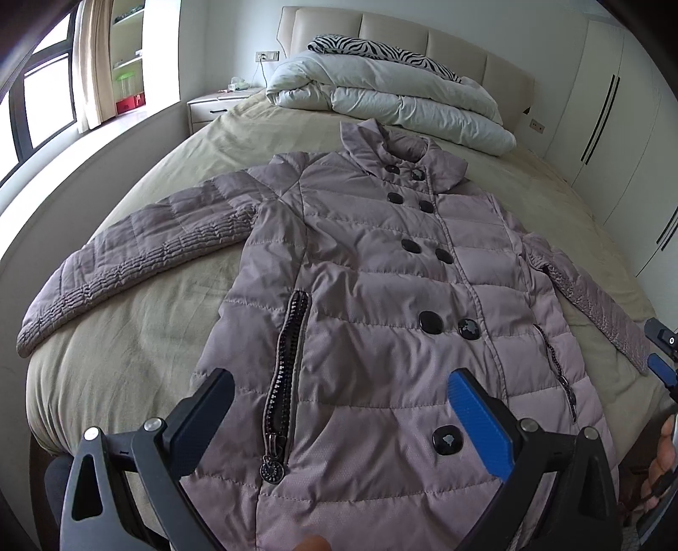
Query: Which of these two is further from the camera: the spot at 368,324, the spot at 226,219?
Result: the spot at 226,219
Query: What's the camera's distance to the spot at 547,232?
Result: 487 mm
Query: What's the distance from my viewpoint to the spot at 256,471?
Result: 145 mm
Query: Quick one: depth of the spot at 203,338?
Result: 215 mm
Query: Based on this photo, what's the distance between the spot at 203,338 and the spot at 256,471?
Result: 128 mm
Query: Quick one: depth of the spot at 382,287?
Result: 258 mm
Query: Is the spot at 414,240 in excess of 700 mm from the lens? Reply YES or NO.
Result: NO
